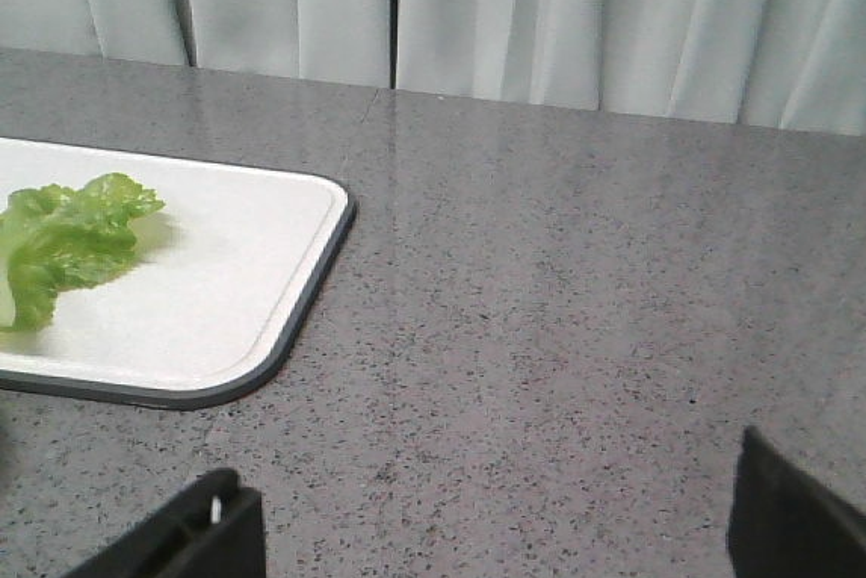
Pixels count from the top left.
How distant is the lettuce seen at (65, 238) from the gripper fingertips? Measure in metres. 0.396
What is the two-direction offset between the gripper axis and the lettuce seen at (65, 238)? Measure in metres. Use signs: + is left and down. 0.239, 0.039
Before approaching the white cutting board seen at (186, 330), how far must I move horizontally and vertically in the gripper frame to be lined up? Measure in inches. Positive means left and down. 6.3, 3.0
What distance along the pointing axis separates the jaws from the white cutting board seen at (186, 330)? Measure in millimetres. 268
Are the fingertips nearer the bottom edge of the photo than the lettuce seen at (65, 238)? yes
